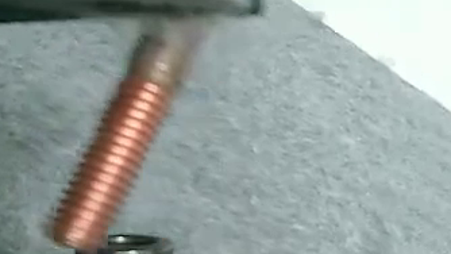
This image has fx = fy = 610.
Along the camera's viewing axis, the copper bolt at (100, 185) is 9.1 centimeters out.
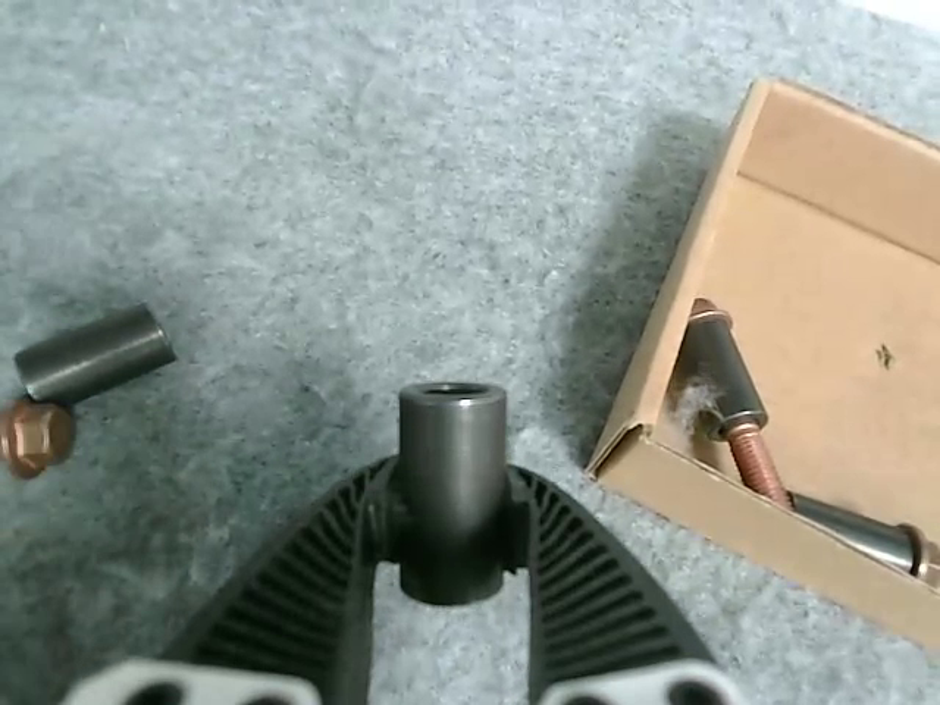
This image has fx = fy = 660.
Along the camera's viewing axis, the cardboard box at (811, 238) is 25.0 centimeters out.
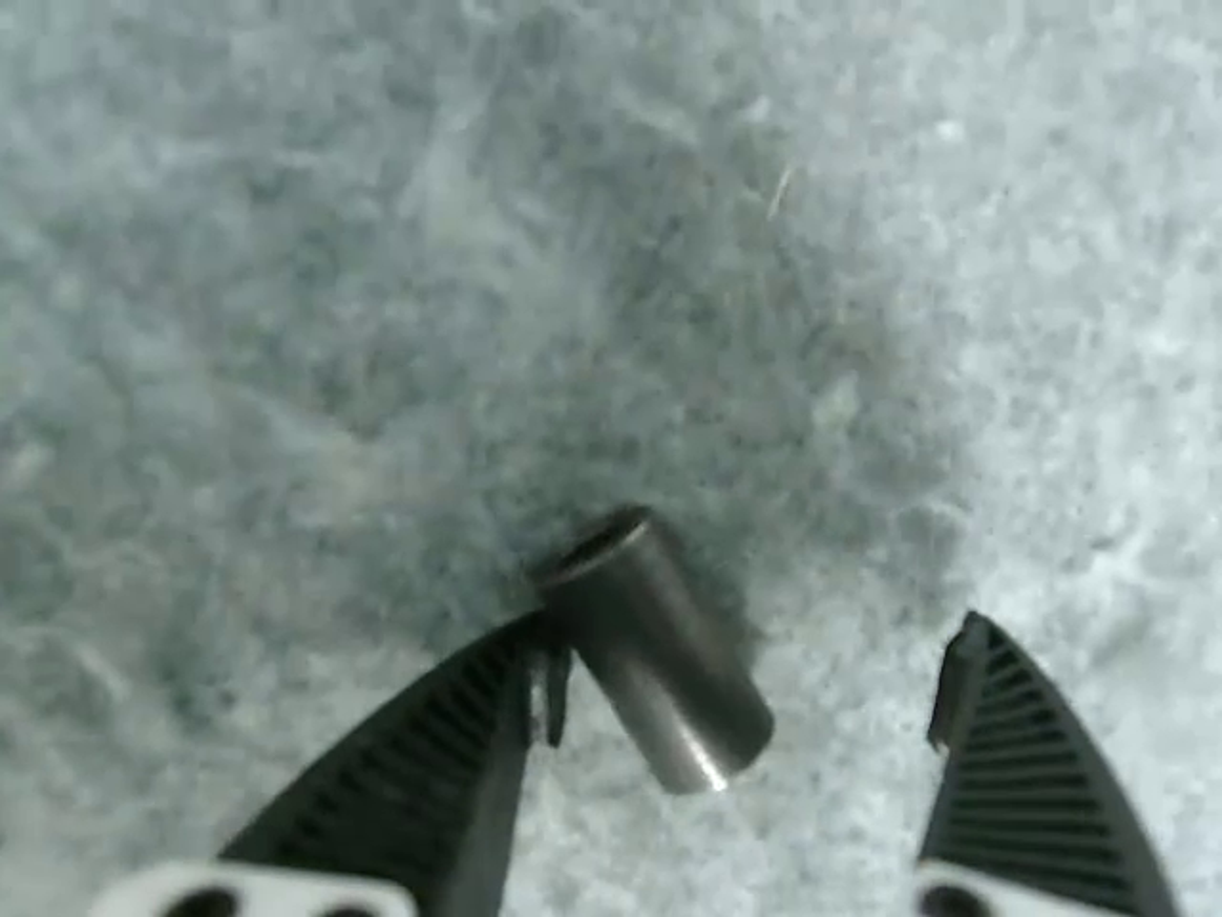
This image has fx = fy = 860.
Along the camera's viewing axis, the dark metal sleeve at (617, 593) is 10.1 centimeters out.
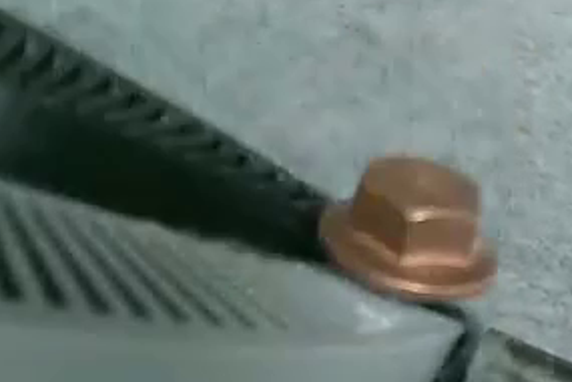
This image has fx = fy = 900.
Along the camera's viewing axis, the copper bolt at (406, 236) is 11.2 centimeters out.
